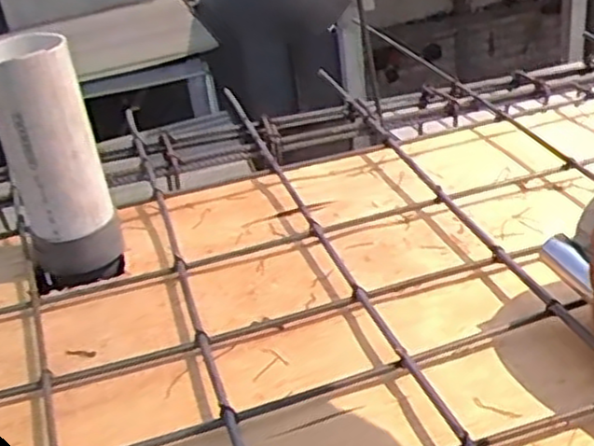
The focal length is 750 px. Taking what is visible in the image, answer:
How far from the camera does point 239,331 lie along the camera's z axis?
58.9 cm

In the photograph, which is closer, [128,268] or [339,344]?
[339,344]

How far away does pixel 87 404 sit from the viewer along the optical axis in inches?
21.60

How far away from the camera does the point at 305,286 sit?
65.5cm

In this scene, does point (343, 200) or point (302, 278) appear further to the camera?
point (343, 200)

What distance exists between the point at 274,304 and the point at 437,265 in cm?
14.9

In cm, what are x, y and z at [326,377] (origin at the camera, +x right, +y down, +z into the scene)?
(2.2, 11.4, 55.3)

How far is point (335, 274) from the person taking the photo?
2.190 feet

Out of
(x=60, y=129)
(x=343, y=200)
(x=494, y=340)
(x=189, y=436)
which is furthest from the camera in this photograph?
(x=343, y=200)

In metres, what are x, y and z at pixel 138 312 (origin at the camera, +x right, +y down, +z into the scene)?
(-0.137, 0.077, 0.649)

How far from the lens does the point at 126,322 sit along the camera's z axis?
63.8 cm

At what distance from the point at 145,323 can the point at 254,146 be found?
32.2 cm

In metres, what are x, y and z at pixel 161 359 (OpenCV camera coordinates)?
(-0.105, 0.106, 0.583)

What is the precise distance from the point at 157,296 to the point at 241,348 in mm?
113

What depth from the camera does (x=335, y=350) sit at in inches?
22.46

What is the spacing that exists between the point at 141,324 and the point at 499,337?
0.293 metres

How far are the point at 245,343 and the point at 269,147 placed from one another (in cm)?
34.9

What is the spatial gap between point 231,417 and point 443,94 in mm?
616

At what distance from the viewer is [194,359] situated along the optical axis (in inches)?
22.81

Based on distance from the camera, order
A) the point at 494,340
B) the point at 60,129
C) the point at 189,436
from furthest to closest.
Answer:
1. the point at 60,129
2. the point at 494,340
3. the point at 189,436

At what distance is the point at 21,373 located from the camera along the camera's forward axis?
59.8 cm

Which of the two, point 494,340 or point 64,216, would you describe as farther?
point 64,216

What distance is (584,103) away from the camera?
924 millimetres
